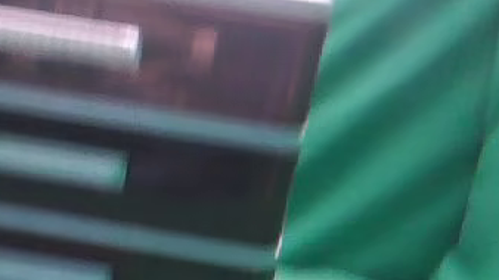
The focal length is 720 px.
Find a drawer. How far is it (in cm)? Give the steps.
Pixel: (145, 179)
Opposite edges: (59, 208), (72, 122)
Size in the image = sqrt((72 - 59)^2 + (208 - 122)^2) = 87 px
True size: about 6.3 cm
Depth = focal length * true size / size in the image = 720 * 6.3 / 87 = 52.1 cm
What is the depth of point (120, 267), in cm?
53.1
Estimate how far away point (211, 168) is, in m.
0.501
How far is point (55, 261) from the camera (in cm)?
53.3
